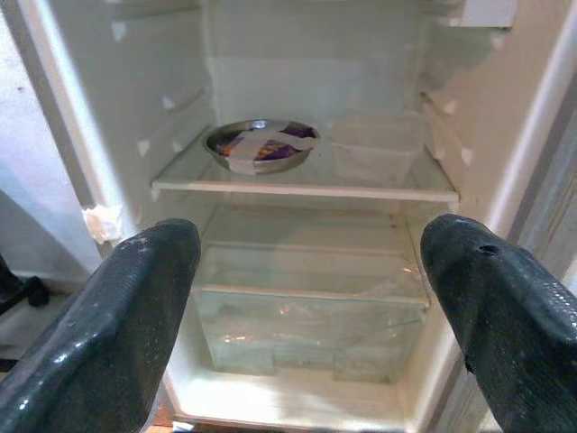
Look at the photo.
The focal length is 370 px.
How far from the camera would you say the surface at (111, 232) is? 411 millimeters
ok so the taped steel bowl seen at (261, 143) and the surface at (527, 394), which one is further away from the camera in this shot the taped steel bowl seen at (261, 143)
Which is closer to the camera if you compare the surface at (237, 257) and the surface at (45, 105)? the surface at (45, 105)
